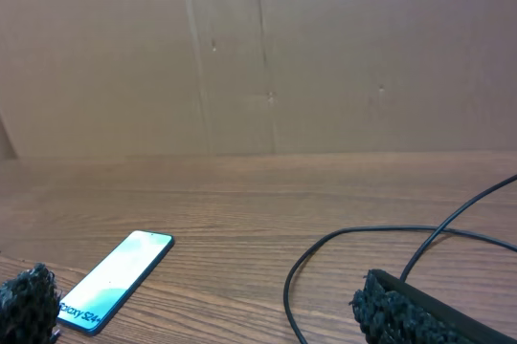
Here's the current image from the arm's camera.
the phone distance along gripper axis - 18.4 cm.
sideways move to the phone - 13.4 cm left.
Wrist camera up/down from the gripper's centerline toward the phone - Down.
